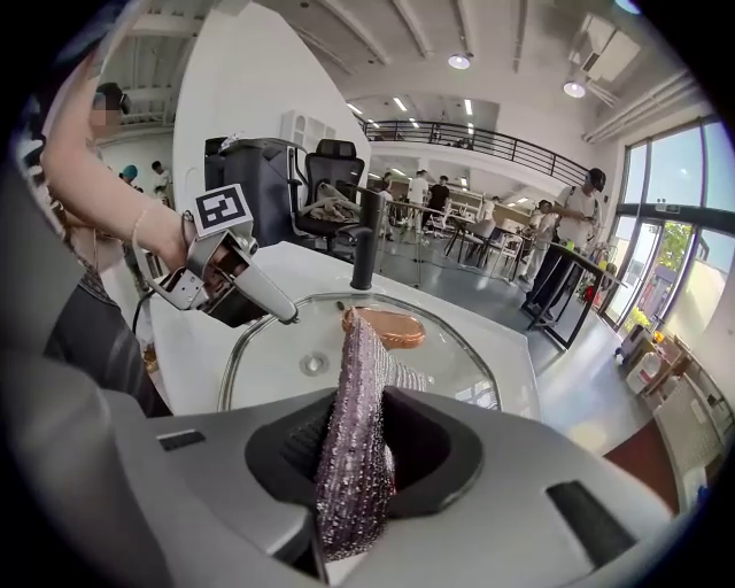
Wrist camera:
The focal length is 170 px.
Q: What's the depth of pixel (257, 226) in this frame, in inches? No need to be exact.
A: Close to 43in.
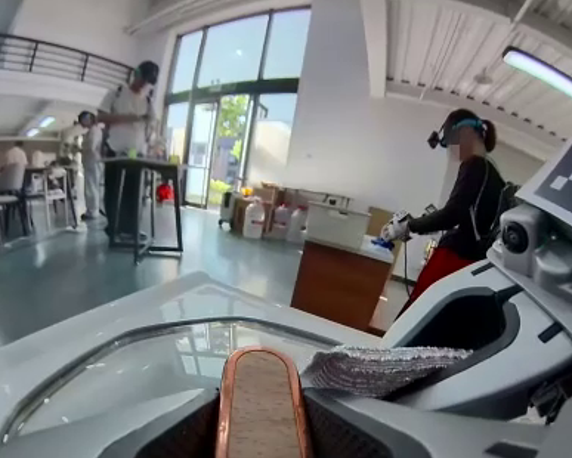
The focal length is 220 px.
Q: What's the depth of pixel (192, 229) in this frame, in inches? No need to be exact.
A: Close to 109in.
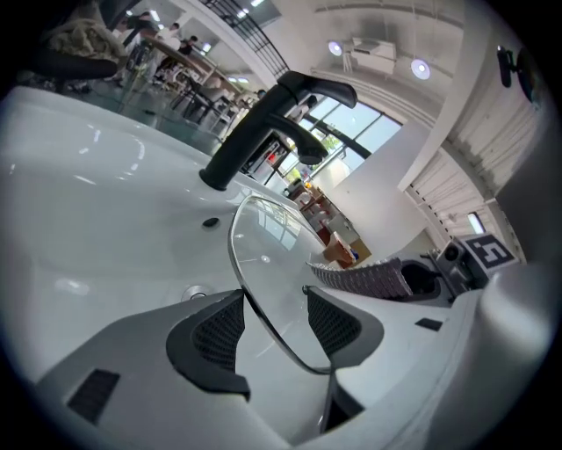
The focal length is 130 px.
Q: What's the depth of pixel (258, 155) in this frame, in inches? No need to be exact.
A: Close to 64in.
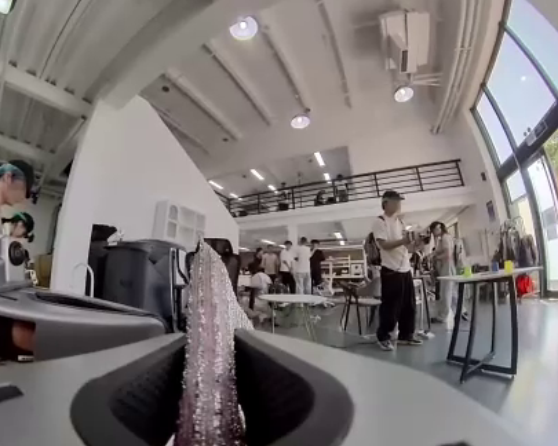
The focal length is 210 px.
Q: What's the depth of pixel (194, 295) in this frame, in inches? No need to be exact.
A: Close to 4in.
